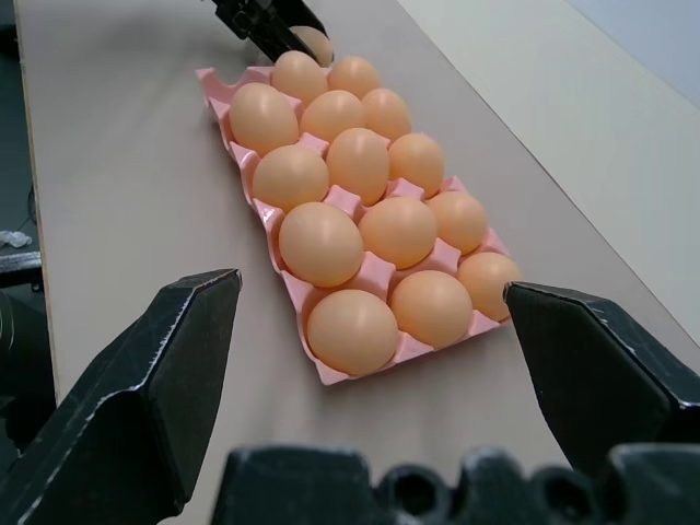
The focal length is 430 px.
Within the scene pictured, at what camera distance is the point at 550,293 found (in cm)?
8.4

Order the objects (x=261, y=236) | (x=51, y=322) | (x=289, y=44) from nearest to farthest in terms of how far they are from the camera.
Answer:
(x=51, y=322), (x=261, y=236), (x=289, y=44)

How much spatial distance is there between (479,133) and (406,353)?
0.863ft

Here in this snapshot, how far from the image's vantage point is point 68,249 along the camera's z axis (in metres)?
0.222

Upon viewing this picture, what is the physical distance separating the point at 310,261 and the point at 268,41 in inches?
8.63

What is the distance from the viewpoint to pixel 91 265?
22.0 cm

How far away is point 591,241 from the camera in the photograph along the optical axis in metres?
0.334

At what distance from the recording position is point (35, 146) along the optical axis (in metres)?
0.257

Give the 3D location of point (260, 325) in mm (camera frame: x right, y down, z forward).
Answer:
(-43, 33, 224)

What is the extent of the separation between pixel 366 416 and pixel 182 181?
0.592 feet

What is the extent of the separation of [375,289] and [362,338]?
0.036 meters

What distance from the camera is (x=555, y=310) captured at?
81 mm

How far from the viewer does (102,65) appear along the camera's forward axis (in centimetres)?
31.7

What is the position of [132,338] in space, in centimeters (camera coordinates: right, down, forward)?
(-3.1, 1.2, 6.4)

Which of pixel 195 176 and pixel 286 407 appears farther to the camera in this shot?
pixel 195 176

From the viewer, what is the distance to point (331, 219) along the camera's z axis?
0.218 metres

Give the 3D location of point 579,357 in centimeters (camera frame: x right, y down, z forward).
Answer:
(4.1, 1.7, 7.4)

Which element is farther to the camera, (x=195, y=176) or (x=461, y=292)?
(x=195, y=176)

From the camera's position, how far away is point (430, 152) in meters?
0.273

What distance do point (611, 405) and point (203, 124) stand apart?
30.5 centimetres

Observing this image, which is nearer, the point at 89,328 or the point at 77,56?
the point at 89,328

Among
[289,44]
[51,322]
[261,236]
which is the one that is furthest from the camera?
[289,44]
